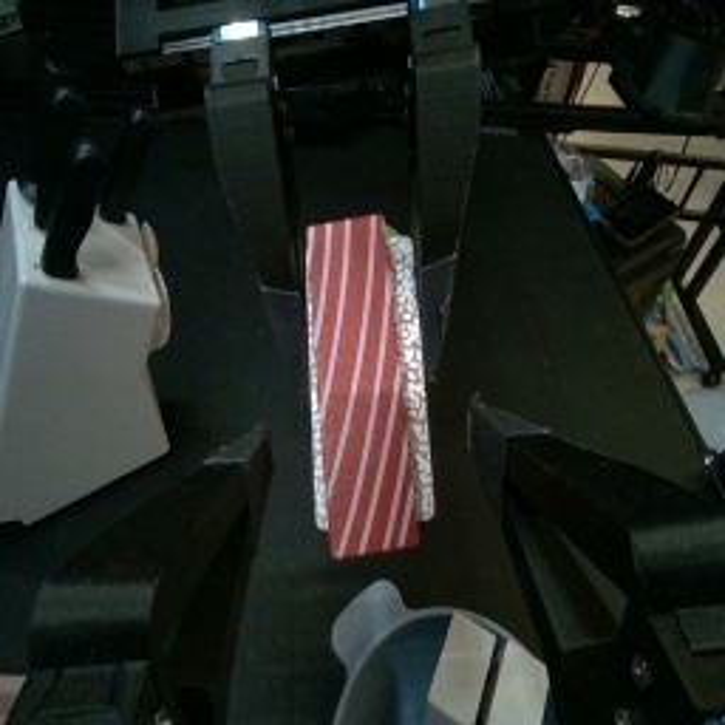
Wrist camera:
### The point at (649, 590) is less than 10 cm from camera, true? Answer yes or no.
Yes.

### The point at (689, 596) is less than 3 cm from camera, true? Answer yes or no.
No.

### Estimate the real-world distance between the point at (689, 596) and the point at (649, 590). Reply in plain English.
The point at (689, 596) and the point at (649, 590) are 0.007 m apart.

